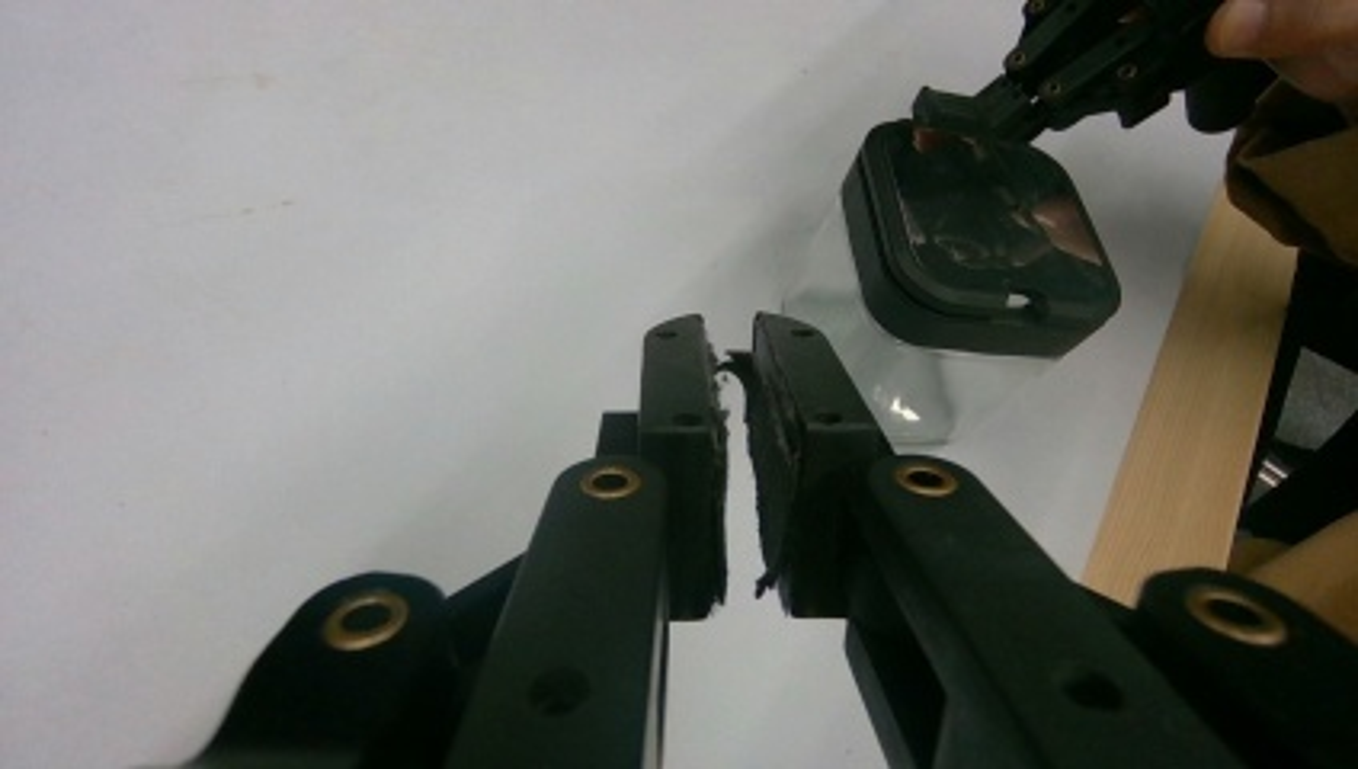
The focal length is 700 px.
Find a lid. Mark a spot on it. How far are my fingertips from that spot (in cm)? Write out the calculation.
Where the fingertips would meet: pixel (710, 354), depth ≈ 10.8 cm
Lid: pixel (988, 280), depth ≈ 19.3 cm
Forward = object depth − fingertip depth = 19.3 − 10.8 = 8.5 cm
Right of the fingertips ≈ 8.1 cm
Down from the fingertips ≈ -2.4 cm
Straight-line distance = √(forward² + right² + down²) = √(8.5² + 8.1² + (-2.4)²) = 12.0 cm
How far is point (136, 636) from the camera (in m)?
0.183
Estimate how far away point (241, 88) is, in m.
0.286
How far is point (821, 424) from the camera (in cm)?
7.9
